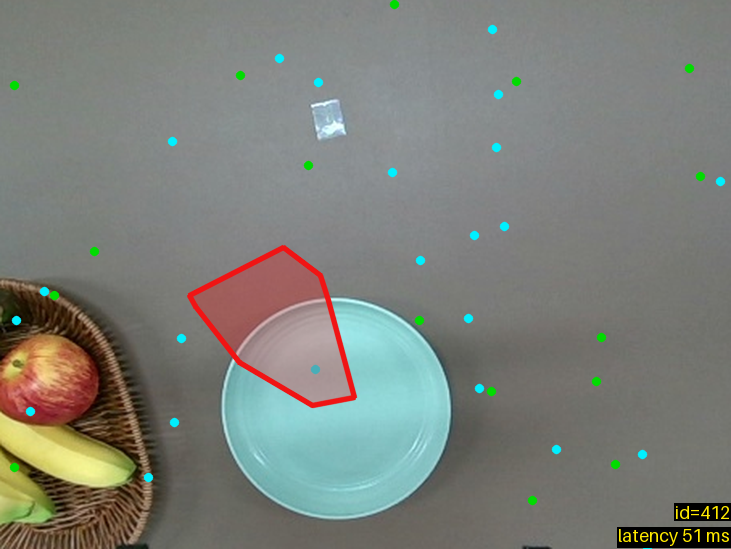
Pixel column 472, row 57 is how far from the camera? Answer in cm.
52.9
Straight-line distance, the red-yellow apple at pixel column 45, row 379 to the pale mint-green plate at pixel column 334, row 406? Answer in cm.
23.5
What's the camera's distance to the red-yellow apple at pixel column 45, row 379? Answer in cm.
48.9
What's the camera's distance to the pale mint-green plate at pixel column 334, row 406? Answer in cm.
55.2
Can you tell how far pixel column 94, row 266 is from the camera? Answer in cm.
55.1
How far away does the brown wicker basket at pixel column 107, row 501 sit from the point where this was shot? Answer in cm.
55.9
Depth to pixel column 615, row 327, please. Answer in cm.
54.6
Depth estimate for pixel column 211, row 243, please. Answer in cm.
54.8
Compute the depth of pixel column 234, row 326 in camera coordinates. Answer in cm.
55.3
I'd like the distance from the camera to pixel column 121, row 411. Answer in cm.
54.8
